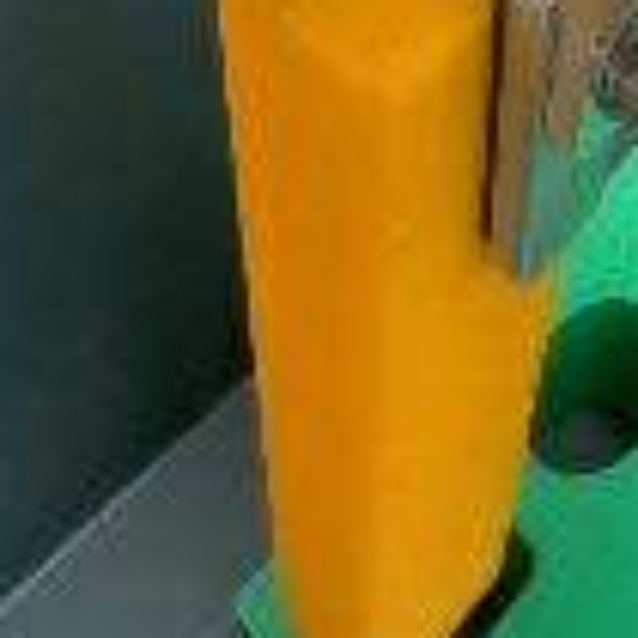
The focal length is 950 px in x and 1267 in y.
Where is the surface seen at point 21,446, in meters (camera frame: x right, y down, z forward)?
(-0.094, 0.030, 0.311)

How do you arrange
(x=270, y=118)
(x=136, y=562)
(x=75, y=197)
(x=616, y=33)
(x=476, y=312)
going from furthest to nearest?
(x=136, y=562)
(x=75, y=197)
(x=476, y=312)
(x=270, y=118)
(x=616, y=33)

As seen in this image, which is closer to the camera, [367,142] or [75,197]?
[367,142]

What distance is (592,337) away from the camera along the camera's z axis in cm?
31.0

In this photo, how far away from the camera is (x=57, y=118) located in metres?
0.28

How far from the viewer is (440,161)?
122 mm

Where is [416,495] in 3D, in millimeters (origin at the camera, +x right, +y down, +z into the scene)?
(18, 24, 174)

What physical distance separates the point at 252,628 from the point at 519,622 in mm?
73

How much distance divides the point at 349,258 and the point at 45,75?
0.557 feet

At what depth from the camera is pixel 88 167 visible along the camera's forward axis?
291 millimetres

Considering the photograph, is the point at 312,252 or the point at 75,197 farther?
the point at 75,197

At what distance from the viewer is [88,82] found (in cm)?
28.1

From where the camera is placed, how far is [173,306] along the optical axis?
1.072ft

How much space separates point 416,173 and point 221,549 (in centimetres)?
22.5

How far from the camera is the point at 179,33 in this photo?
29.3cm

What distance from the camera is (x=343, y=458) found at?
164mm

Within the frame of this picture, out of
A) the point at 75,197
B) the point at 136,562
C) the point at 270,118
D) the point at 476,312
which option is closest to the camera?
the point at 270,118

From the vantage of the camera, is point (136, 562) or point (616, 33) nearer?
point (616, 33)

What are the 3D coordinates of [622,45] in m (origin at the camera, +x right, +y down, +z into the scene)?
(0.035, -0.024, 0.108)

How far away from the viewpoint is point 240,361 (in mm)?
352

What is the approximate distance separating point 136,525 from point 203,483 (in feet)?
0.08

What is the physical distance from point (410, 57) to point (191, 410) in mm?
247
